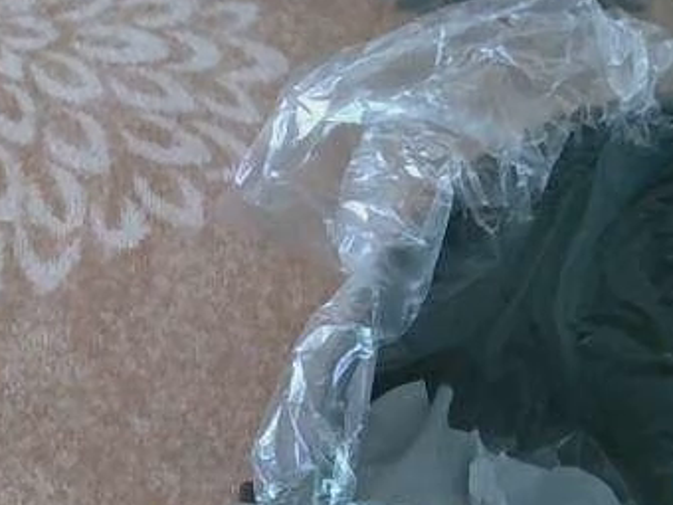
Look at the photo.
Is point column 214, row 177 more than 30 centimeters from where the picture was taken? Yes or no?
yes

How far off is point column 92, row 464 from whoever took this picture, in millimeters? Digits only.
403

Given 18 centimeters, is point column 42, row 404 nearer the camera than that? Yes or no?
no

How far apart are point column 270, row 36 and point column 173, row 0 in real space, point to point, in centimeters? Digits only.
7.8

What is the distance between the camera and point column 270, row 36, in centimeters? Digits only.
60.4

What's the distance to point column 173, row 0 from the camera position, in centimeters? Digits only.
59.7

